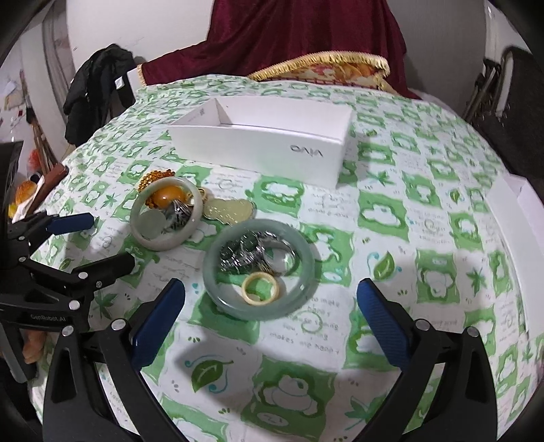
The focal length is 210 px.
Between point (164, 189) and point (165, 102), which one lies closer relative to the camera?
point (164, 189)

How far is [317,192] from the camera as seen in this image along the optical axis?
0.572ft

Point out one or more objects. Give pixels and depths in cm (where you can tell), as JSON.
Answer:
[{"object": "white box", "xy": [268, 145], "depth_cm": 16.7}, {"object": "cream ring", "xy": [260, 288]}, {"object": "dark green bangle", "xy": [259, 269]}]

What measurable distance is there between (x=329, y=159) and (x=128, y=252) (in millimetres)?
183

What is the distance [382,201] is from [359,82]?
40.8 cm

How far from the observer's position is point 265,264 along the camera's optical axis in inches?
5.08

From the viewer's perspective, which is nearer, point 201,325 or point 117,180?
point 201,325

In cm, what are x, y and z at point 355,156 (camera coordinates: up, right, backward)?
(7.1, 9.3, -20.5)

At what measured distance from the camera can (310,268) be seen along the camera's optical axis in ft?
0.403

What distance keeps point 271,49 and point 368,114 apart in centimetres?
30.1

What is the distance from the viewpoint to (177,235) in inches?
5.85

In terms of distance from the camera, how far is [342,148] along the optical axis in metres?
0.143

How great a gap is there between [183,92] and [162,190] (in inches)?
18.06

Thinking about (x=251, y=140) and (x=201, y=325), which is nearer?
(x=201, y=325)

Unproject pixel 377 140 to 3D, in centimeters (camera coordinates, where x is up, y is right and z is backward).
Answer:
(10.2, 13.5, -22.3)

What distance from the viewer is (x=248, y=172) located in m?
0.198

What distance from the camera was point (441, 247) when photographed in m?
0.126

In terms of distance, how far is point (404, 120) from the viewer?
270 mm
